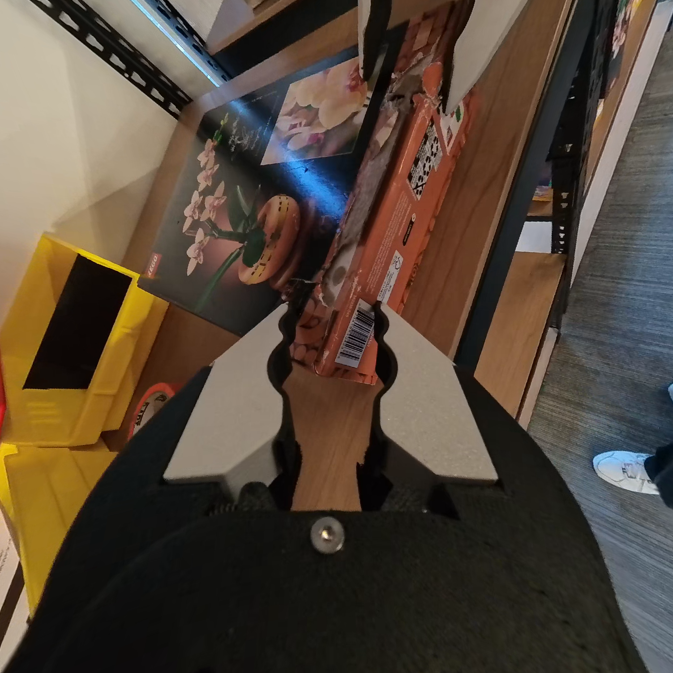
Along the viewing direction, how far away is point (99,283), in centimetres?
41.9

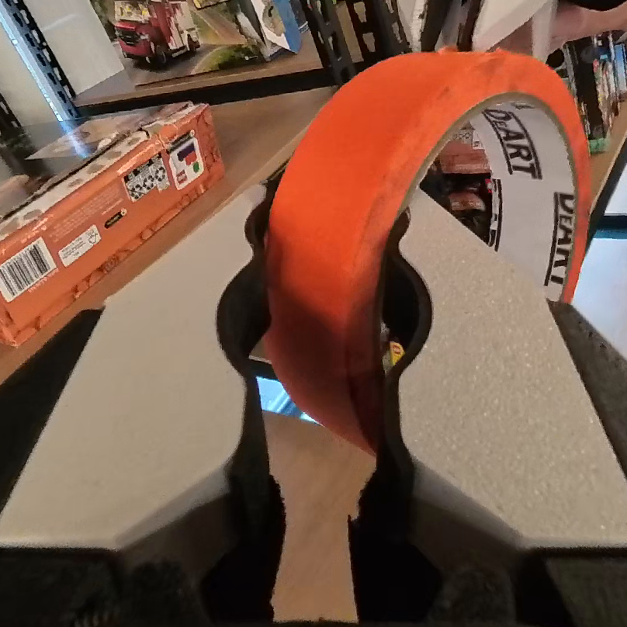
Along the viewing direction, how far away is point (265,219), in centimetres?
12.1

